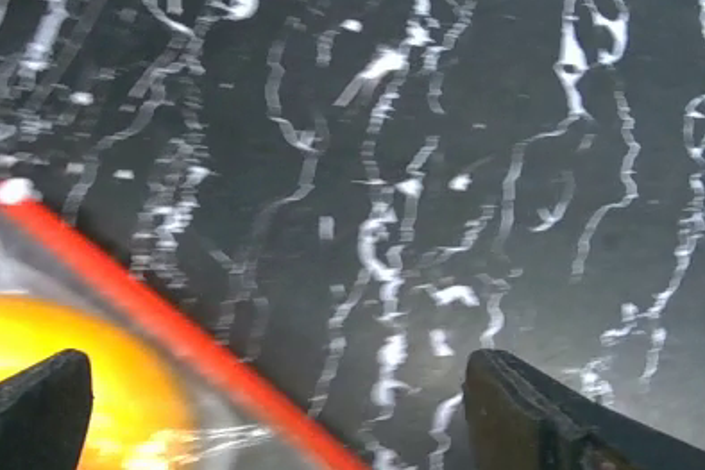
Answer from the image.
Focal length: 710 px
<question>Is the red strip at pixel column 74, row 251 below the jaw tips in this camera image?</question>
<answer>No.</answer>
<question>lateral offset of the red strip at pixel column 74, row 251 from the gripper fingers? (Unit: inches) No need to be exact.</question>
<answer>3in left.</answer>
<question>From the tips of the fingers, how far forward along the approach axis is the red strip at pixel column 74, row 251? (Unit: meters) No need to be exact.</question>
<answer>0.11m.</answer>
